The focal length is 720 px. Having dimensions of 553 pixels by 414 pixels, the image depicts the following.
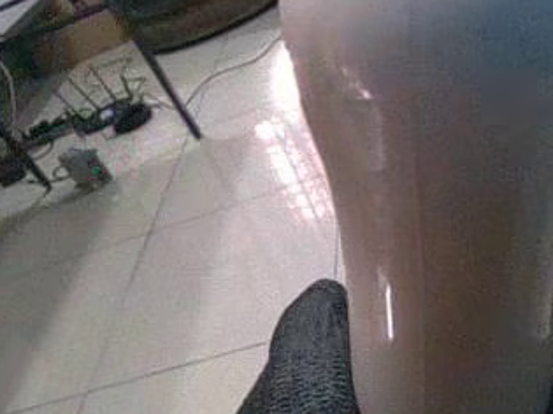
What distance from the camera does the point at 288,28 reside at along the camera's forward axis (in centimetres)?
6.4

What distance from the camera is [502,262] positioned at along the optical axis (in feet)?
0.175

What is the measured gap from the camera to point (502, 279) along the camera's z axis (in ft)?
0.177

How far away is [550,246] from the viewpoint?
5.5cm

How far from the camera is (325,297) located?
6.9 cm

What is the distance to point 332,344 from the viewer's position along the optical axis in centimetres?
6.3

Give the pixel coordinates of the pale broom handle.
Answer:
(459, 197)

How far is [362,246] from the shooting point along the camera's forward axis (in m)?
0.058
